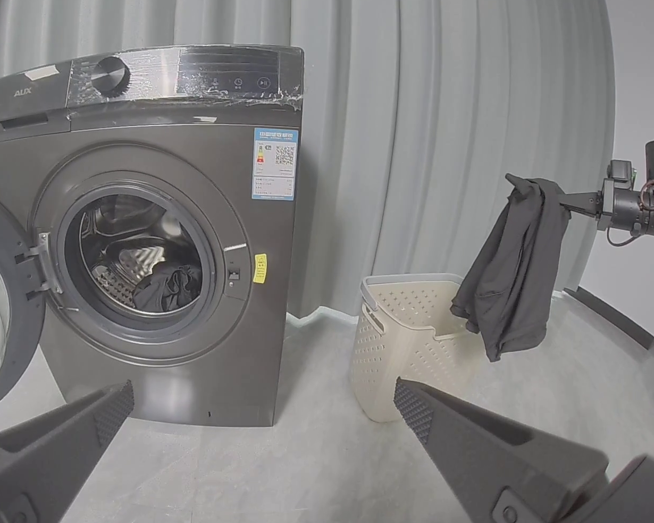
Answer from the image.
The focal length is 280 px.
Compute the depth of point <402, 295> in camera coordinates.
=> approximately 34.5 in
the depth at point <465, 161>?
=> approximately 42.8 in
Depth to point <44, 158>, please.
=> approximately 11.4 in
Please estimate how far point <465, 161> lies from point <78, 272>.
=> approximately 53.0 in
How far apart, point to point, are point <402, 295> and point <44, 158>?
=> approximately 37.7 in
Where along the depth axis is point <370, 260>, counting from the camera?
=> approximately 45.0 in
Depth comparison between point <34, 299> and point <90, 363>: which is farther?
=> point <90, 363>
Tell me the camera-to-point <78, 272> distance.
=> approximately 16.5 in
